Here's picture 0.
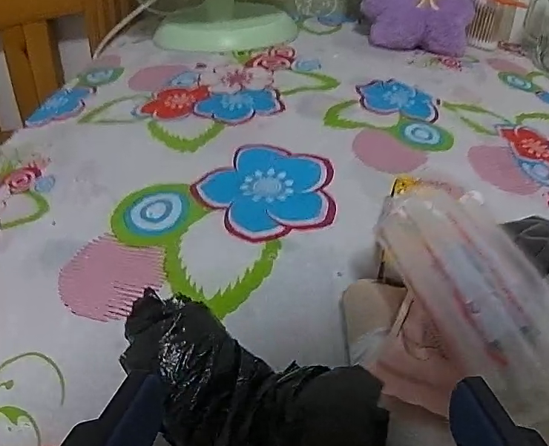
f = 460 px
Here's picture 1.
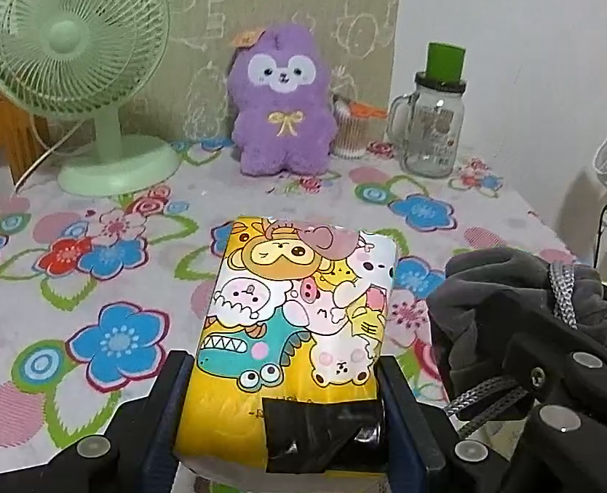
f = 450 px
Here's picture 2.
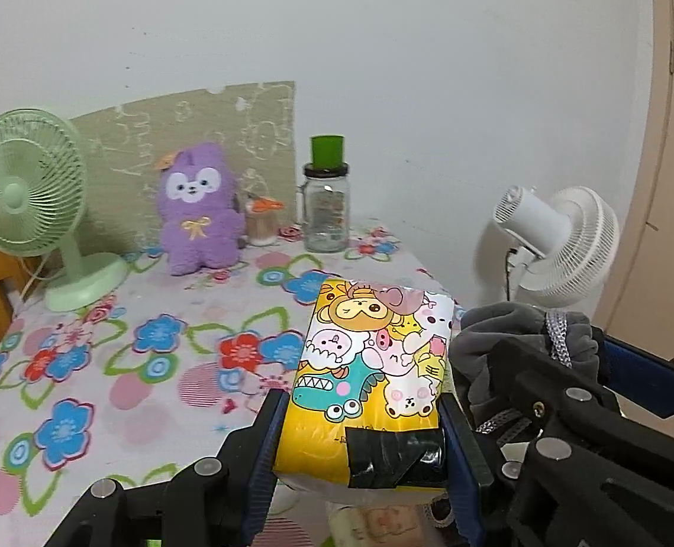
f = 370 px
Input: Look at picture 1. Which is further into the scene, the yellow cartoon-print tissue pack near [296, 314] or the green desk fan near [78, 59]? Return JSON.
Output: {"answer": "green desk fan"}
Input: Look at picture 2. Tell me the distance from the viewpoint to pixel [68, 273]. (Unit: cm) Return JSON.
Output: {"answer_cm": 50.4}
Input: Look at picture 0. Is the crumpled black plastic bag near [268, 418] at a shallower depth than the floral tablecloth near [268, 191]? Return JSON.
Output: {"answer": true}
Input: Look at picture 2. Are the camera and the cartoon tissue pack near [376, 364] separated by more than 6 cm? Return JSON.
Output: {"answer": true}
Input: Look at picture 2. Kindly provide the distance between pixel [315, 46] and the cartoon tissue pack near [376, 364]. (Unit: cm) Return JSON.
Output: {"answer_cm": 63.8}
